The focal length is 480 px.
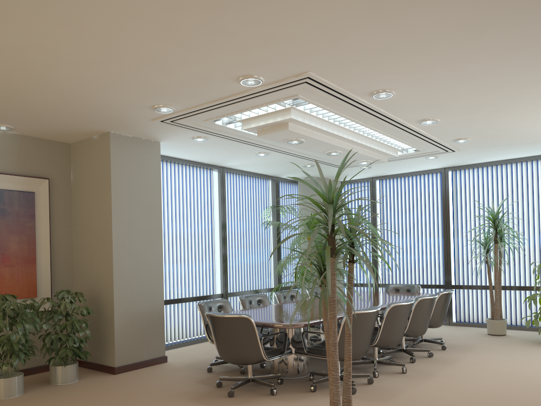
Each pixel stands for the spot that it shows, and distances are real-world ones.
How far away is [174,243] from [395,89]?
172 inches

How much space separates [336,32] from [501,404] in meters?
3.57

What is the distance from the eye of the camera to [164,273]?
7.50 m

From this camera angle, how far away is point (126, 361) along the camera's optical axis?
591cm

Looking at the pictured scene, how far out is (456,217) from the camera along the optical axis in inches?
363

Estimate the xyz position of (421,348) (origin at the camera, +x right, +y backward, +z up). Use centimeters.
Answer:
(204, -631, -197)

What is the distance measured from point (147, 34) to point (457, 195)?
7331 millimetres

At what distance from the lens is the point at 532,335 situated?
770cm

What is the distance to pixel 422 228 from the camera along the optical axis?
9.66m

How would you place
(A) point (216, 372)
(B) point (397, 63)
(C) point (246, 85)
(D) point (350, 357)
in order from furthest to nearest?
1. (A) point (216, 372)
2. (C) point (246, 85)
3. (B) point (397, 63)
4. (D) point (350, 357)

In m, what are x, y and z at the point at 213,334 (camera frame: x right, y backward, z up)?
(-0.60, -4.94, -1.39)

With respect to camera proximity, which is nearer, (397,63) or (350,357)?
(350,357)

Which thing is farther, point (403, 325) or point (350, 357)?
point (403, 325)

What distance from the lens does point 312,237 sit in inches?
104

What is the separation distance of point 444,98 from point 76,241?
4922 mm

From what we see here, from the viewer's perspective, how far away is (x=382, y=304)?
6201mm

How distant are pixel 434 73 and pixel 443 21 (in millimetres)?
1009

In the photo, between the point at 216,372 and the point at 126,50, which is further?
the point at 216,372

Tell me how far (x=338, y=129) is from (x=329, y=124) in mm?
216

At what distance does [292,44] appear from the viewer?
3789 millimetres

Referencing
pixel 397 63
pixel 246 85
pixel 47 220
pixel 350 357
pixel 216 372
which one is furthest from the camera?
pixel 47 220

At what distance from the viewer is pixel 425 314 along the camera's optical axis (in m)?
6.10

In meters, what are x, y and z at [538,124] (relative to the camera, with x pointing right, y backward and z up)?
(3.47, -6.35, 1.00)
